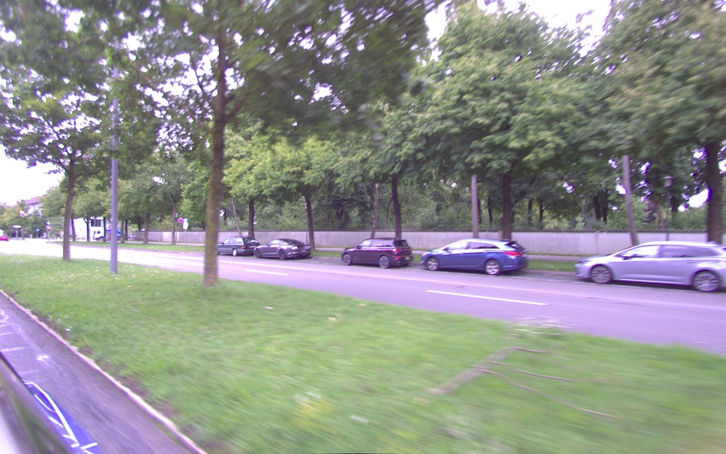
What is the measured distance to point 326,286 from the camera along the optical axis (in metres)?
11.5

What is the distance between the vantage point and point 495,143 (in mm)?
15465

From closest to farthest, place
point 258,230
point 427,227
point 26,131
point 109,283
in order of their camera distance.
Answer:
point 109,283
point 26,131
point 427,227
point 258,230

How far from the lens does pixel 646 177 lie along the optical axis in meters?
25.0

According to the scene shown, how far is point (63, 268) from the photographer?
13.2 metres

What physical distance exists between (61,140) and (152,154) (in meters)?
8.26

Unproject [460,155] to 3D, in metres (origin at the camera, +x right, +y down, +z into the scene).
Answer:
(4.70, -3.10, 17.14)

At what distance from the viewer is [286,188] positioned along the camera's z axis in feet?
82.2

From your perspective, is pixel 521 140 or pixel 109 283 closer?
pixel 109 283

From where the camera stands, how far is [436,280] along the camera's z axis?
531 inches

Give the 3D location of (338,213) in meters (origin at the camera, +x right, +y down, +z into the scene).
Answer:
(-2.19, -1.36, 43.28)

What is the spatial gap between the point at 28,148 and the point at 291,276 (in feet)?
32.9

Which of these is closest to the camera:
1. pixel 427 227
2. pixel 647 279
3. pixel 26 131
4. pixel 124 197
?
pixel 647 279

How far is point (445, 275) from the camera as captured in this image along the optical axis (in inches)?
620

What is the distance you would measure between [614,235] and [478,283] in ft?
60.7

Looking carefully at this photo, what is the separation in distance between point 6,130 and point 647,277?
2162 centimetres

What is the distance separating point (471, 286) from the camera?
11.9 meters

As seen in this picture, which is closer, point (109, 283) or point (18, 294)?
point (18, 294)

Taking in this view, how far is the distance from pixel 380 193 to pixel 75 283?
32.9m

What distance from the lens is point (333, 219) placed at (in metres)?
50.7

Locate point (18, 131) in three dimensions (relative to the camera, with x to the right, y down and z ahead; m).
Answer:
(-11.89, -3.20, 13.22)

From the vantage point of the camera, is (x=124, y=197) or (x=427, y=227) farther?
(x=124, y=197)

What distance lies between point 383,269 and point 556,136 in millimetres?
9290
